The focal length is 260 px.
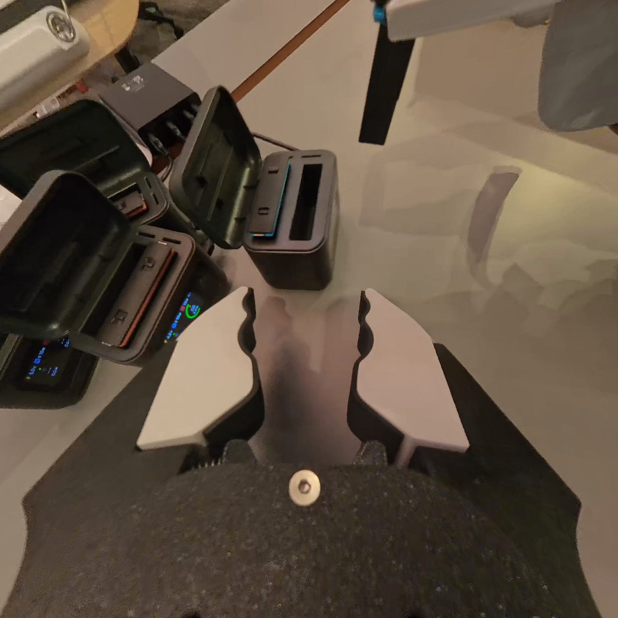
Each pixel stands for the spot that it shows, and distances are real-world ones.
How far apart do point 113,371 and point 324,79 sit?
0.332 metres

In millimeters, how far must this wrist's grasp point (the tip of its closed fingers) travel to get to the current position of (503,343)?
117

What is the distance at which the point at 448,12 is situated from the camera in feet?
0.182

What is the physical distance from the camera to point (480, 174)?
0.195 m

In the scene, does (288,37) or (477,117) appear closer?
(477,117)

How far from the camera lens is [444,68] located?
0.248 meters

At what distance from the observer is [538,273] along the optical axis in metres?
0.161

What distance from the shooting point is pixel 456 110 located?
22.4 centimetres

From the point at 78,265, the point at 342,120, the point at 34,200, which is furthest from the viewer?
the point at 342,120

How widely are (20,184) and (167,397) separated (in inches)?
7.50

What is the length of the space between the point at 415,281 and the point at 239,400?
0.142 meters

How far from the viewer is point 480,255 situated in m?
0.171

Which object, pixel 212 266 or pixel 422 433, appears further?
pixel 212 266

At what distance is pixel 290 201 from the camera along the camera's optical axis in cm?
14.8

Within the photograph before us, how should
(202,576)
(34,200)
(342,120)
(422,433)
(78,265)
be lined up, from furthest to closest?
(342,120) → (78,265) → (34,200) → (422,433) → (202,576)

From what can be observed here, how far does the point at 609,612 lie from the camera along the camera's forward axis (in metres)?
0.105

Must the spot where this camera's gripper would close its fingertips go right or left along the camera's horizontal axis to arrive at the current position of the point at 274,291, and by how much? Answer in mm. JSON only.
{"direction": "left", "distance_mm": 23}

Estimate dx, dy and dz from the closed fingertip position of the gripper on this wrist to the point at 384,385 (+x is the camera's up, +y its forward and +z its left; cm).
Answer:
(-3.1, -6.9, -2.3)

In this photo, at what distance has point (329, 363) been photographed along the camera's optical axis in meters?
0.160

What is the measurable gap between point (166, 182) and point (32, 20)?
4.69 inches

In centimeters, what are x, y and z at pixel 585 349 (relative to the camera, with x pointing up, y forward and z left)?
(-2.2, 14.1, -15.1)

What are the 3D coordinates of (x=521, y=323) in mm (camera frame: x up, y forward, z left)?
(-8, 152, -124)

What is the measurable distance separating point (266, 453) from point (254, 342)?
0.076 m

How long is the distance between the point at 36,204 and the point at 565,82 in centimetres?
18.4

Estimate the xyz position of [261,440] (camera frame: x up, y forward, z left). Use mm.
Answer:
(-75, 148, 27)

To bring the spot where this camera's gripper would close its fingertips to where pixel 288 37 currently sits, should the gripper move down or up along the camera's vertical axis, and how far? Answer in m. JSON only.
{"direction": "up", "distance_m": 0.315}

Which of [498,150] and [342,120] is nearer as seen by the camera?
[498,150]
